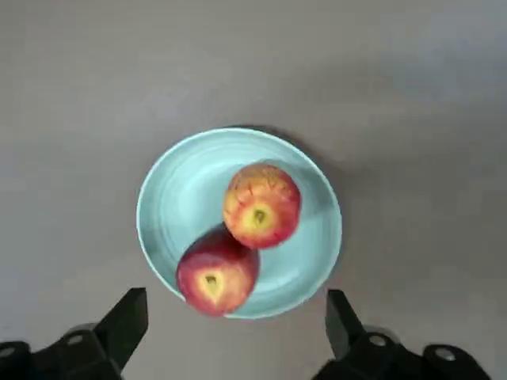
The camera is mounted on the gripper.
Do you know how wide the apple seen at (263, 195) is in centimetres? To fit around the apple seen at (263, 195), the fingers should spread 6.3 centimetres.
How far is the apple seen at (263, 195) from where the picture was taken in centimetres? The apple seen at (263, 195) lies at roughly 24.4 centimetres from the camera.
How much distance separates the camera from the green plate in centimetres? The depth of the green plate is 30.9 centimetres.
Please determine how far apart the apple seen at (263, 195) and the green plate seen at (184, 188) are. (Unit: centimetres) In the real scene, the apple seen at (263, 195) and the green plate seen at (184, 188) are separated by 10.2 centimetres, point to point.
